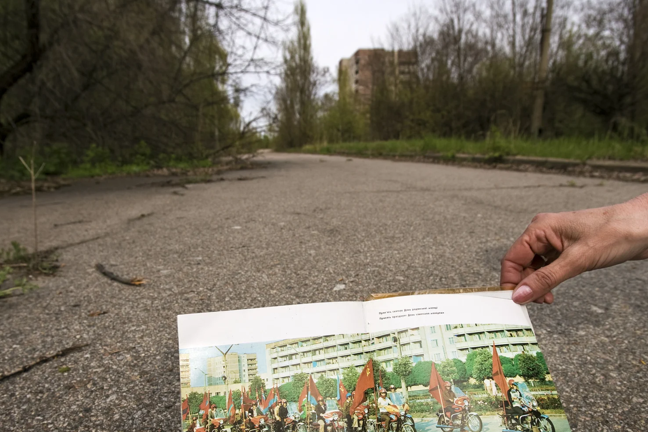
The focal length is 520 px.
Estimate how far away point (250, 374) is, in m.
0.476
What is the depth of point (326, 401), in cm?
47.5
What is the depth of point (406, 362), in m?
0.478
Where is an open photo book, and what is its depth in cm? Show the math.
Position in the image: (368, 417)
Edge pixels: (183, 428), (560, 402)
Apparent size = √((560 - 183)² + (428 - 402)²) = 378 px
Physical size ≈ 34.0 cm
Distance = focal length · physical size / apparent size = 520 · 34.0 / 378 = 46.8 cm
